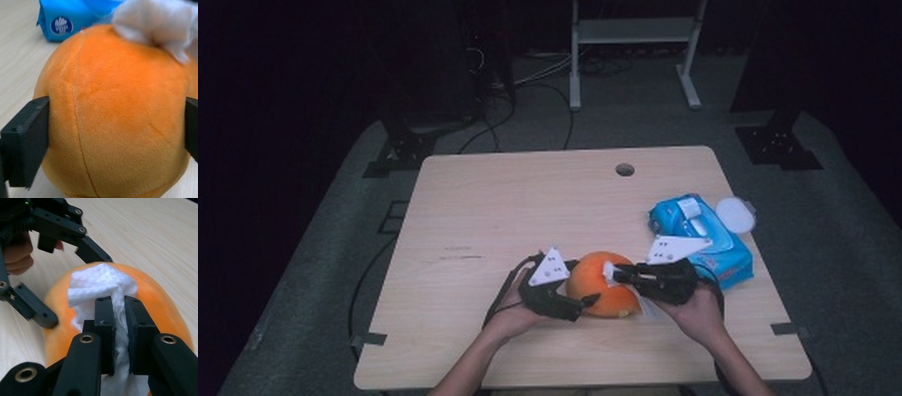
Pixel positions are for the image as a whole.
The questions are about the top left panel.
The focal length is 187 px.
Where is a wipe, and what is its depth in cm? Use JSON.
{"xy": [161, 21], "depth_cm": 9.6}
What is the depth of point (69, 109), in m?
0.079
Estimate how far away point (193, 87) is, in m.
0.095
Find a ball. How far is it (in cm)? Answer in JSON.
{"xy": [118, 121], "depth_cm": 7.6}
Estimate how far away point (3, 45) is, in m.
0.311
